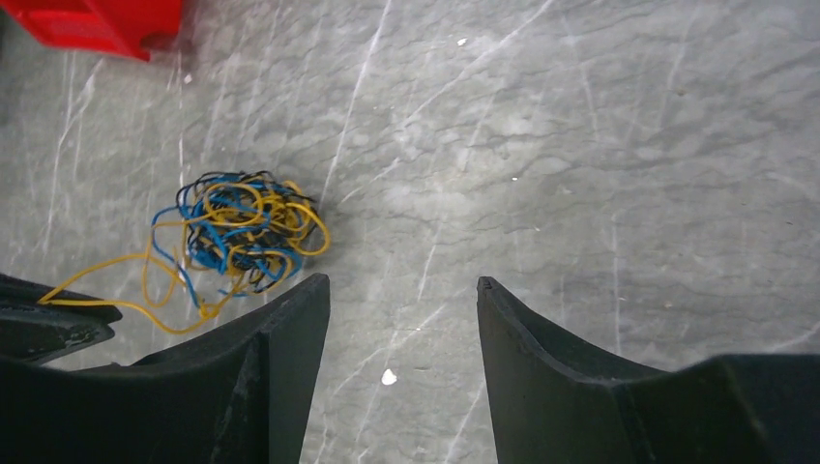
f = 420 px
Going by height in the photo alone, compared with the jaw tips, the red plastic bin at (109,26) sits higher.
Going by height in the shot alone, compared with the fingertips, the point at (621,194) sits higher.
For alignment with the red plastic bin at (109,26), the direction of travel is left.
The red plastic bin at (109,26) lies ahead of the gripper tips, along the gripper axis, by 6.7 inches.
